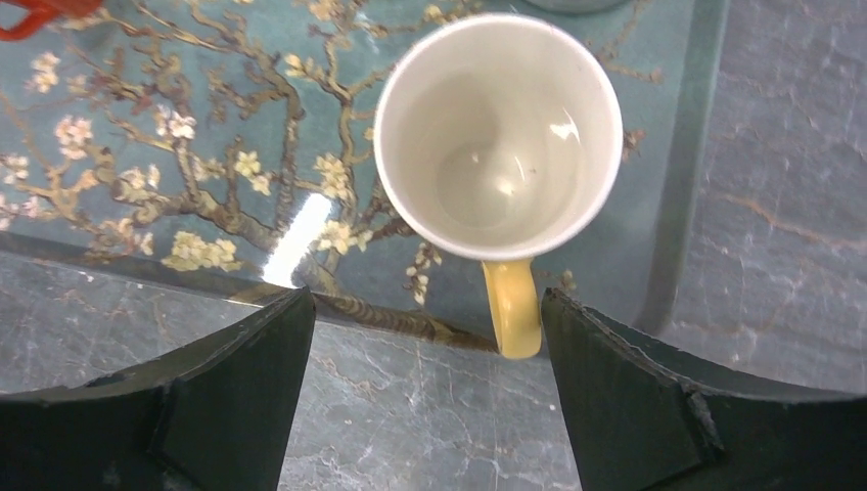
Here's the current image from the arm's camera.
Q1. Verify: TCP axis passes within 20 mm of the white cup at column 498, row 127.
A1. No

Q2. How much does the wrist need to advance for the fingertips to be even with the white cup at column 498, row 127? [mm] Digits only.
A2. 99

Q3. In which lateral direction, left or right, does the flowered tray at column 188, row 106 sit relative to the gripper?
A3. left

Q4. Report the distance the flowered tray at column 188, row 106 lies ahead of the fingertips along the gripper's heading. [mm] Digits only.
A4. 143

